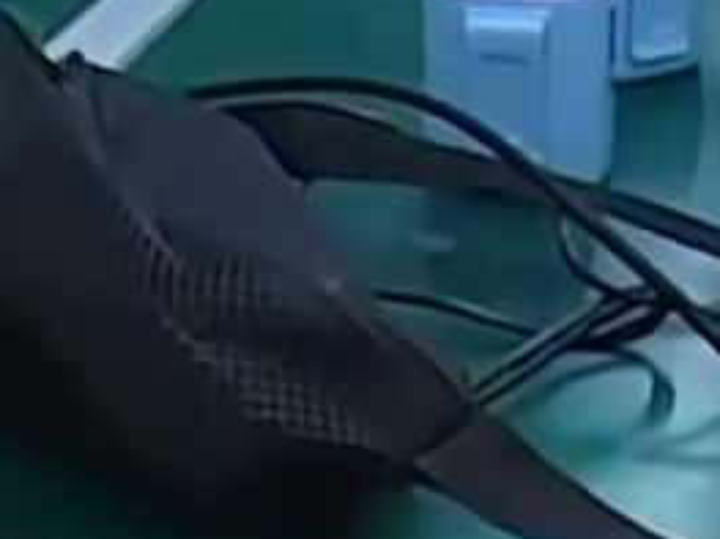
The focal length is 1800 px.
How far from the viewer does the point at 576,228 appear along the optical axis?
54.1 centimetres

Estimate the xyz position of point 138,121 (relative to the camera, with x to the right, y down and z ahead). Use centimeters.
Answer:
(-7.0, -4.6, 57.3)

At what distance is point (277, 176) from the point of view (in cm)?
58.0

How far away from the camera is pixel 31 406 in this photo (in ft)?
1.580

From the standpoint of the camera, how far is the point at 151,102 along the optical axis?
57.4 centimetres

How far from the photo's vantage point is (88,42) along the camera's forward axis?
100.8 cm

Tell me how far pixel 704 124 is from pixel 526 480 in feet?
1.423

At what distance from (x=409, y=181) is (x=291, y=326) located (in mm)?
205

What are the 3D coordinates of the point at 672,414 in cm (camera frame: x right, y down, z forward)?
(9.5, 4.4, 54.7)

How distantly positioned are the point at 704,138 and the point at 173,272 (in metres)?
0.454

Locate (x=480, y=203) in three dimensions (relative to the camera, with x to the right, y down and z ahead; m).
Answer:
(0.040, -0.022, 0.608)

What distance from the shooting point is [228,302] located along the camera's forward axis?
0.436m

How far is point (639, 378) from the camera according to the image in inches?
21.71

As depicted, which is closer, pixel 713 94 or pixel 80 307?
pixel 80 307

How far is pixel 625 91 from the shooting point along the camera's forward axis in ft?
2.508

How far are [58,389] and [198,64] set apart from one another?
0.387 meters

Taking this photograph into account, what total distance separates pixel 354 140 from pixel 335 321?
0.202 m

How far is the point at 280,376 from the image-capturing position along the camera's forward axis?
432 mm

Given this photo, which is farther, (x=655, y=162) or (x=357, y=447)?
(x=655, y=162)

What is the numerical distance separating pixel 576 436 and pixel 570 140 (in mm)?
181

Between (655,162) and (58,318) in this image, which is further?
(655,162)
